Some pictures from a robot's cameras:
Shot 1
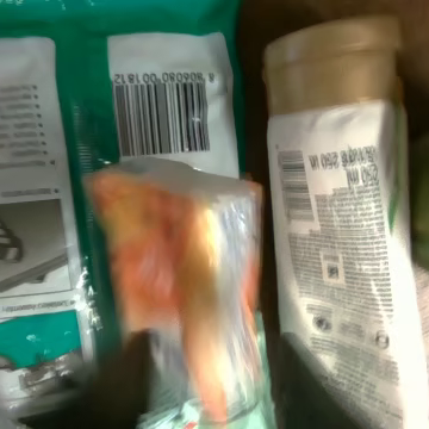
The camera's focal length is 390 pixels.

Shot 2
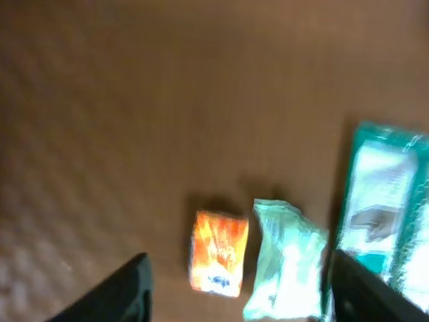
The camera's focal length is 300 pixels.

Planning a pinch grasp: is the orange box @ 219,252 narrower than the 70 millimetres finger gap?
yes
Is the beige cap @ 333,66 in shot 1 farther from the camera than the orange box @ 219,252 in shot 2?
no
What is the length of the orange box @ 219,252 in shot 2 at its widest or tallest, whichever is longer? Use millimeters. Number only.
80
